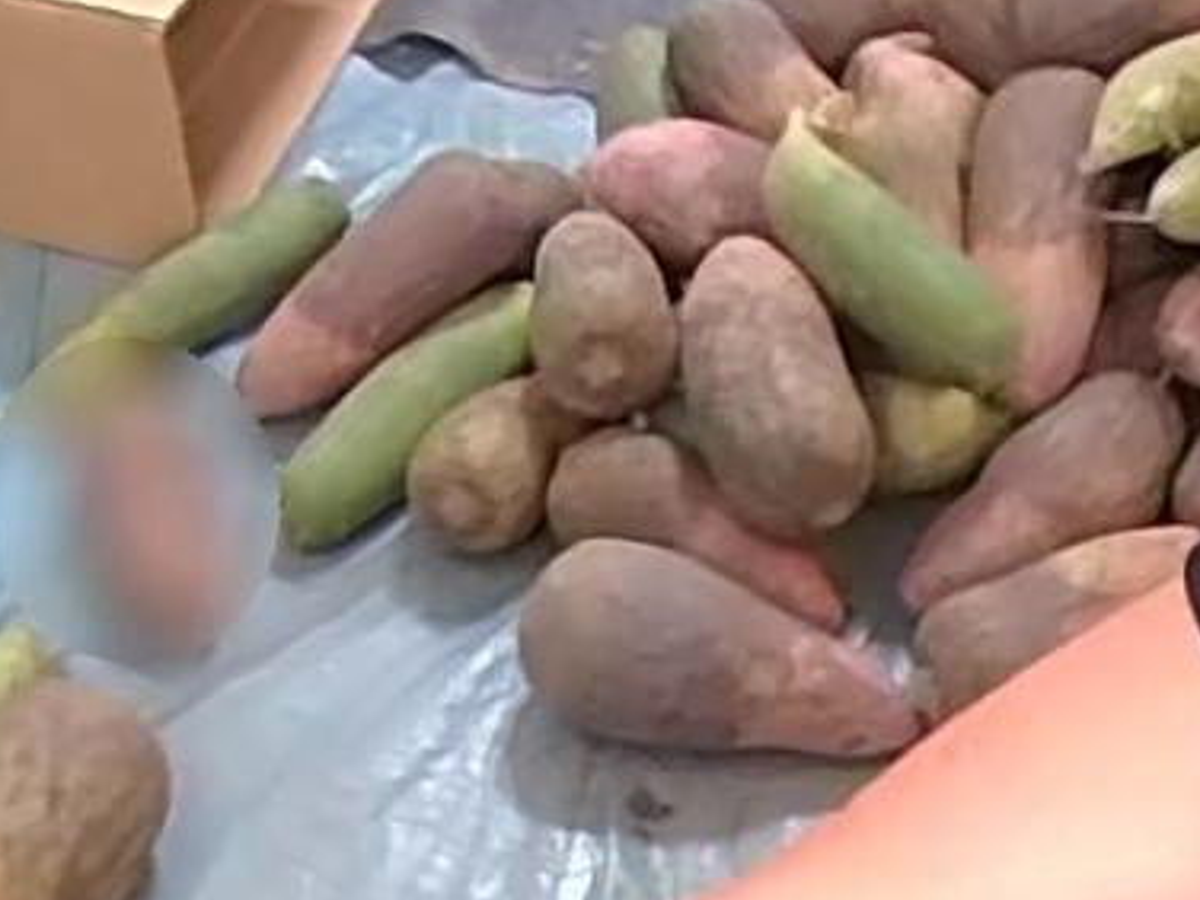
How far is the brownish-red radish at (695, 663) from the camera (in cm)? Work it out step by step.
Edges: (516, 628), (910, 688)
Actual size ~ 17.1 cm
Size in the image = sqrt((910 - 516)**2 + (688 - 628)**2) = 399 px
Focal length ~ 1910 px
Depth = focal length * actual size / size in the image = 1910 * 17.1 / 399 = 81.9 cm
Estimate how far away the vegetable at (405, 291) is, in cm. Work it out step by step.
Edges: (239, 391), (565, 172)
Actual size ~ 20.1 cm
Size in the image = sqrt((565 - 239)**2 + (391 - 172)**2) = 393 px
Depth = focal length * actual size / size in the image = 1910 * 20.1 / 393 = 97.7 cm
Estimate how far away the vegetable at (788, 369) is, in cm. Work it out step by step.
Edges: (713, 246), (821, 535)
Actual size ~ 14.2 cm
Size in the image = sqrt((821 - 713)**2 + (535 - 246)**2) = 309 px
Depth = focal length * actual size / size in the image = 1910 * 14.2 / 309 = 87.8 cm
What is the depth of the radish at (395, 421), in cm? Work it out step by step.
Edges: (528, 283), (282, 545)
Actual size ~ 17.8 cm
Size in the image = sqrt((528 - 282)**2 + (545 - 283)**2) = 359 px
Depth = focal length * actual size / size in the image = 1910 * 17.8 / 359 = 94.7 cm
